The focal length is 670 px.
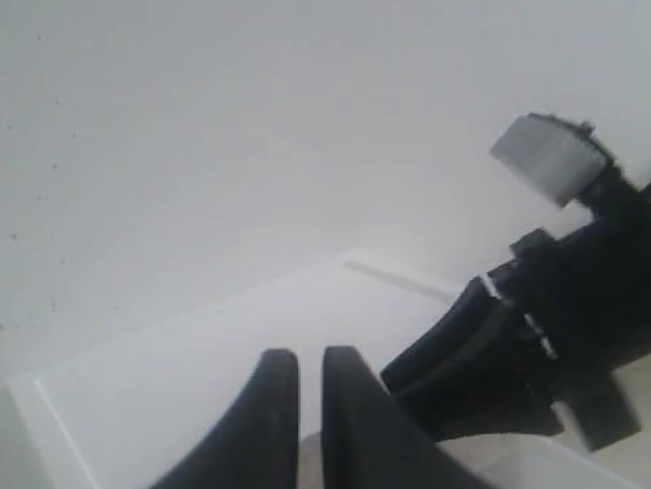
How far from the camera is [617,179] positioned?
0.958 feet

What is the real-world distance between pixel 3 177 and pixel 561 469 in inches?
18.68

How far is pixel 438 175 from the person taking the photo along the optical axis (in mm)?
730

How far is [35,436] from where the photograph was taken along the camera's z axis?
1.489 feet

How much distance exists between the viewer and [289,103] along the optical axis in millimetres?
610

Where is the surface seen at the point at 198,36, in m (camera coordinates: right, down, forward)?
(-0.104, -0.170, 0.549)

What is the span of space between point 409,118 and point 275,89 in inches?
6.21

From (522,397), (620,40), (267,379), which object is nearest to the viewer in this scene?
(267,379)

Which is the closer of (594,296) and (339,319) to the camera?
(594,296)

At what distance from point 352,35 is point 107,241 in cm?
28.8

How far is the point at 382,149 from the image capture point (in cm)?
68.0

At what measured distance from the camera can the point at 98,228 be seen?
1.805 ft

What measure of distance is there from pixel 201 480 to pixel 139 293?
53.2cm

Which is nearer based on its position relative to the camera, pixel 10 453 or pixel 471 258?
pixel 10 453

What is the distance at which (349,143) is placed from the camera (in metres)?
0.656

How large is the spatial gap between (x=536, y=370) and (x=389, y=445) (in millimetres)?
216

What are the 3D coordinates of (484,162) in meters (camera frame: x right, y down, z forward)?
(0.177, -0.091, 0.760)

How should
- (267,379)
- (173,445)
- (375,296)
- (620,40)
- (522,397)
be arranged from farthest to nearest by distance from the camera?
1. (620,40)
2. (375,296)
3. (173,445)
4. (522,397)
5. (267,379)

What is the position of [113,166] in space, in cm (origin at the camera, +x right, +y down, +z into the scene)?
(-17.1, -6.3, 54.3)

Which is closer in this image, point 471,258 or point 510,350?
point 510,350

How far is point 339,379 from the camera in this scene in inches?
3.97

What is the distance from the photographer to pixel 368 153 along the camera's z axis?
26.47 inches

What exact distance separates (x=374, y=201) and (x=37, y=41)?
0.344 m
